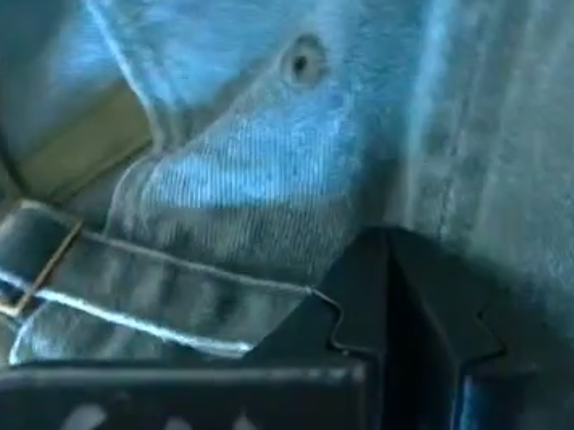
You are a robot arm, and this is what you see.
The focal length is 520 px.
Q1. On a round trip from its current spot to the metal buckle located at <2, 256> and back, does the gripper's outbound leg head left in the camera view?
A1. Yes.

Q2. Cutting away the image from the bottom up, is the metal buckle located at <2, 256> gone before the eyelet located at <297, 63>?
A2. Yes.

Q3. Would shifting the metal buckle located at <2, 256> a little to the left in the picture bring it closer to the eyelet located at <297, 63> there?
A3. No.

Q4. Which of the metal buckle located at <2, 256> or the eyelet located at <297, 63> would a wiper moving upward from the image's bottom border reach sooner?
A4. The metal buckle.

